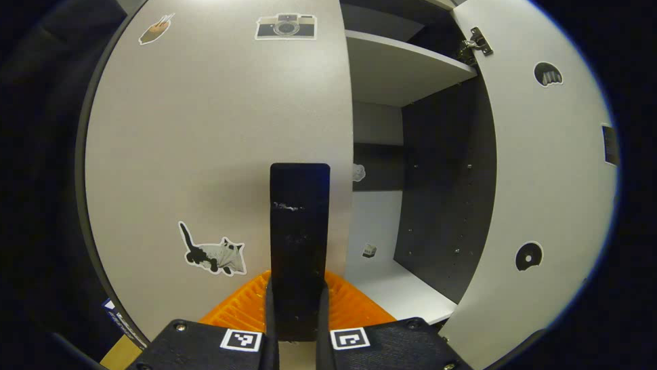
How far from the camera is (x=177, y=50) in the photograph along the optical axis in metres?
0.116

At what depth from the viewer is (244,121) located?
0.444 feet

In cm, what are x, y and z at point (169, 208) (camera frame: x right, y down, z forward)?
(-11.8, 2.2, 13.0)

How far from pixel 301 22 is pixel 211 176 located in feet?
0.542

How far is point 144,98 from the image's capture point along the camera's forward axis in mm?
115

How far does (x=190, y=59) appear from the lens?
12.0cm

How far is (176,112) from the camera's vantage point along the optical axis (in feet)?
0.402

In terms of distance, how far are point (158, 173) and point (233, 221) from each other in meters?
0.072

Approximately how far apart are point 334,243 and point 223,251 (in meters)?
0.084

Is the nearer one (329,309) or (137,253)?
(329,309)

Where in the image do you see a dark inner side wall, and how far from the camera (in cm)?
(444, 188), 40.0 cm

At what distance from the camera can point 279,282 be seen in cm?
11.8

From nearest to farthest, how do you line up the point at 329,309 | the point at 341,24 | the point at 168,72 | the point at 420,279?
the point at 329,309 < the point at 168,72 < the point at 341,24 < the point at 420,279

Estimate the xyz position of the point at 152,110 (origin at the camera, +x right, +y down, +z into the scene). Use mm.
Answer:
(-136, -67, 118)

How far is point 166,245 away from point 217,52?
183 mm

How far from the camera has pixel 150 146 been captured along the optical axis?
0.121 meters

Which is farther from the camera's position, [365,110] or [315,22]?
[365,110]

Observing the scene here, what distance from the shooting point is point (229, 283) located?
0.146 m
